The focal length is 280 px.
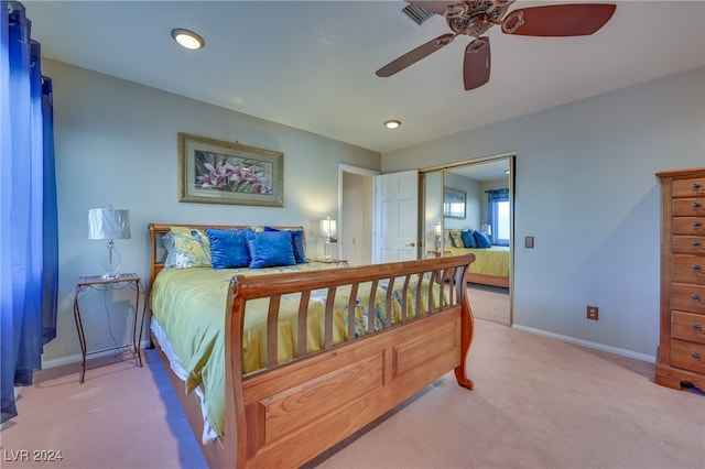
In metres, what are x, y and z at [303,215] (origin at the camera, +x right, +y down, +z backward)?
(-0.67, -0.27, -3.88)

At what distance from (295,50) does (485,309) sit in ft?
12.6

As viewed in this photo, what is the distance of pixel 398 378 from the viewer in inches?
62.8

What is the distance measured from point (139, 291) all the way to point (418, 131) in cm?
366

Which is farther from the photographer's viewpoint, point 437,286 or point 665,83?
point 665,83

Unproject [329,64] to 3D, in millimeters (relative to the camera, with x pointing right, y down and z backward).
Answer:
(-183, -1376, -2279)

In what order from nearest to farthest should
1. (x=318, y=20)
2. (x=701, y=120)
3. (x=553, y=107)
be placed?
(x=318, y=20), (x=701, y=120), (x=553, y=107)

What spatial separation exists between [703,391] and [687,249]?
3.19 feet

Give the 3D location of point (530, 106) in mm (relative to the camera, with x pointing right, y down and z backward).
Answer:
(1920, -1385, -3043)

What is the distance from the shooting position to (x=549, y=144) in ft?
10.1

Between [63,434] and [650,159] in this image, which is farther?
[650,159]

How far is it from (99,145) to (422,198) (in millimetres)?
3855

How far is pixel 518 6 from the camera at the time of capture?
1.69 m

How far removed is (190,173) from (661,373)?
14.4ft

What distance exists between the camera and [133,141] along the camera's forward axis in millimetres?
2629

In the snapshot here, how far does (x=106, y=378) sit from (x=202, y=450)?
1387 millimetres

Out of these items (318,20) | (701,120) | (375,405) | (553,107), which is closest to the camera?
(375,405)

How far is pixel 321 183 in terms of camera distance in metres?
4.07

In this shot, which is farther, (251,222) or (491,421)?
(251,222)

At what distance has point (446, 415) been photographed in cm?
173

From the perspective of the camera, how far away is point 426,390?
202cm

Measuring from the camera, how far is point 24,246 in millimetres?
1539

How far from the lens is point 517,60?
87.1 inches
